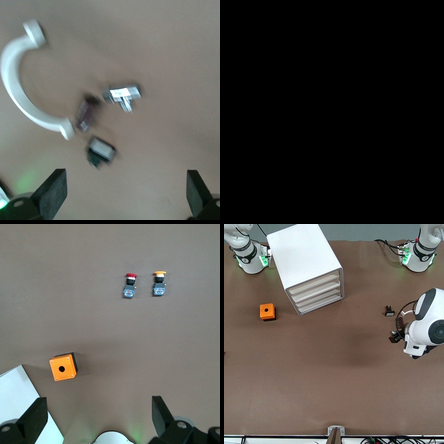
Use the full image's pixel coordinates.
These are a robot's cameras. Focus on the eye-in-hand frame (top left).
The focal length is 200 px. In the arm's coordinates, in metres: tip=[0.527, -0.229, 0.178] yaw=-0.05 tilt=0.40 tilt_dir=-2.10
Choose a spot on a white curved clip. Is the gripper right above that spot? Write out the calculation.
White curved clip: at (11, 77)
Where the gripper would land: (154, 93)
Gap right in the image ≈ -0.249 m
Gap up in the image ≈ 0.021 m
Image right, in the arm's axes = (cos(yaw), sin(yaw)) = (cos(-0.05), sin(-0.05)) = (0.999, -0.050)
Image up, in the arm's axes = (-sin(yaw), cos(yaw)) = (0.050, 0.999)
Move = gap right · image right + gap up · image up = -0.249 · (0.999, -0.050) + 0.021 · (0.050, 0.999) = (-0.248, 0.033) m
Target = tip + move = (0.527, -0.229) + (-0.248, 0.033) = (0.279, -0.196) m
Length of the move = √((-0.248)² + 0.033²) = 0.250 m
Lined up (within 0.02 m)? 0.250 ≥ 0.02, so no
